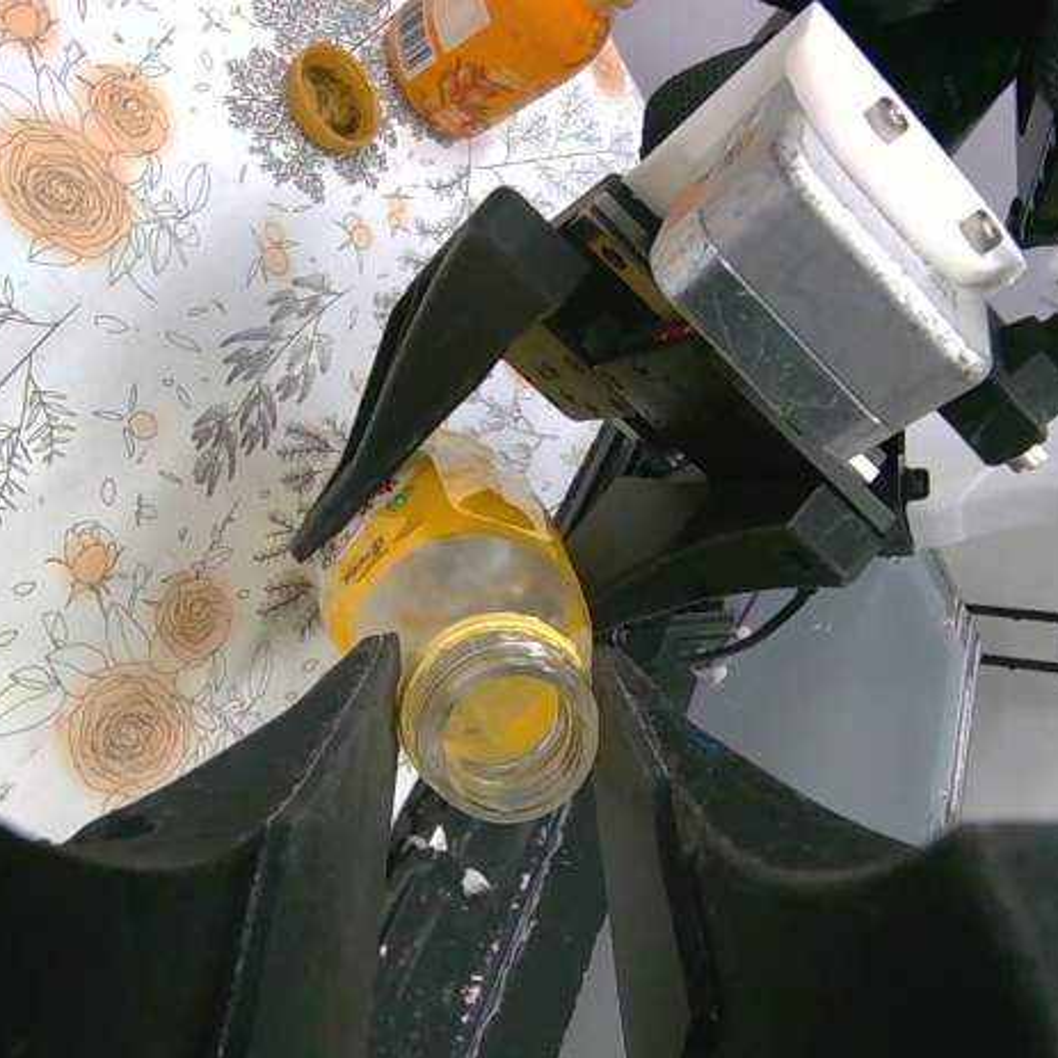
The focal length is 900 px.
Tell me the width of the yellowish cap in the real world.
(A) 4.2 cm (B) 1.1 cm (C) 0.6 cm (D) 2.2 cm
(A) 4.2 cm
